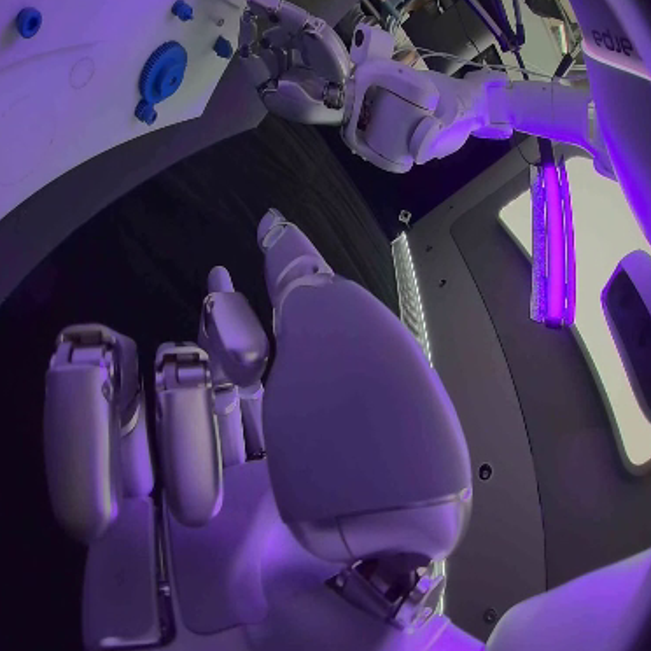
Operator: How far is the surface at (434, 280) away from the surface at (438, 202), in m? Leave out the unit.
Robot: 1.040
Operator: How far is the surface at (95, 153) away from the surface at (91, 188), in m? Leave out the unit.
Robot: 0.061
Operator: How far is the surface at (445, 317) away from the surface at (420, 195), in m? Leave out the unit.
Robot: 1.395
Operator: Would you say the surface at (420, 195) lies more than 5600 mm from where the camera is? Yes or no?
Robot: no
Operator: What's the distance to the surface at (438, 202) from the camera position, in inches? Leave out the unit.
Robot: 98.4
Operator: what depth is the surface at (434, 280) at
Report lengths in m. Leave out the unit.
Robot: 1.985
